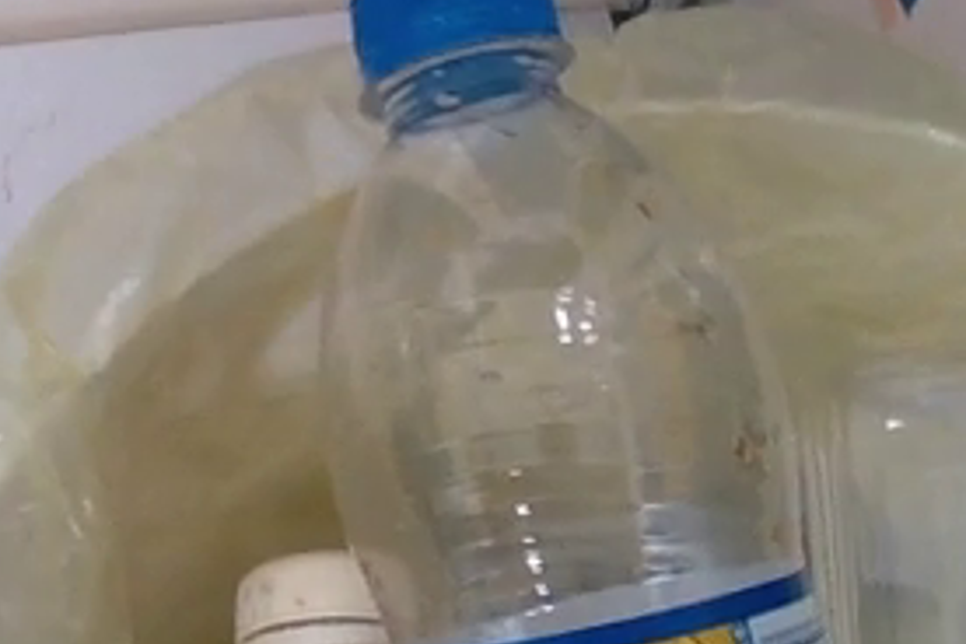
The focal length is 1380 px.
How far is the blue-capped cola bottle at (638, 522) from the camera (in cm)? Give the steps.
Real size ≈ 5.8 cm
Opposite edges: (370, 592), (797, 482)
Size in the image = √((797 − 370)² + (592 − 482)²) = 441 px
Depth = focal length × real size ÷ size in the image = 1380 × 5.8 ÷ 441 = 18.1 cm
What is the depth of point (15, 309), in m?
0.19
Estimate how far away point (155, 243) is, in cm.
20.0
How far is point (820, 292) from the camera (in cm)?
26.5
